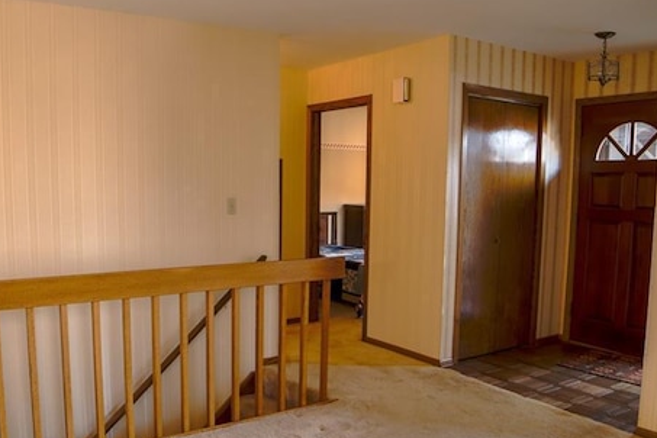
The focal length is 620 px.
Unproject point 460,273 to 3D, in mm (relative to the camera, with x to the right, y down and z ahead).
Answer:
(907, 379, 4325)

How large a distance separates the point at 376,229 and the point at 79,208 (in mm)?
2206

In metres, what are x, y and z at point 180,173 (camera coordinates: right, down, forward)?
(-0.90, -0.28, 3.74)

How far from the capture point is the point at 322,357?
3.40 metres

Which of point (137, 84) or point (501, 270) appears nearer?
point (137, 84)

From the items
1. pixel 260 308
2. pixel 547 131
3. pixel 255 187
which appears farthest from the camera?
pixel 547 131

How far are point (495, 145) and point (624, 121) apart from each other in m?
1.03

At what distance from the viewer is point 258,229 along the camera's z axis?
4.08m

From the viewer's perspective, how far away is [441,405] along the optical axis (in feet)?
11.4

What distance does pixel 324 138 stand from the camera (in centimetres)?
713

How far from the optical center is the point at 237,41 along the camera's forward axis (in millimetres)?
3924

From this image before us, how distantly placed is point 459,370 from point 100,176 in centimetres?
263

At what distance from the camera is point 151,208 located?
365 centimetres

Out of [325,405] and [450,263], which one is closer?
[325,405]

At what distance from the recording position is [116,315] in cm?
356

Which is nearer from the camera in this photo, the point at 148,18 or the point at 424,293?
the point at 148,18

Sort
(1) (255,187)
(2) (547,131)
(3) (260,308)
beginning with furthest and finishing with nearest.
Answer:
(2) (547,131), (1) (255,187), (3) (260,308)

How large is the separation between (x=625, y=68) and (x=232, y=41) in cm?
286

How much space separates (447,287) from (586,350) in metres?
1.47

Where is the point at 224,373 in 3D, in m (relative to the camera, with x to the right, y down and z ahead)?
(-0.68, 1.01, 3.96)

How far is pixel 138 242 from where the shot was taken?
11.9 feet

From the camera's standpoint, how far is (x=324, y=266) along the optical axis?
3.37m

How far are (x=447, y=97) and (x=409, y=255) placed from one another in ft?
3.65
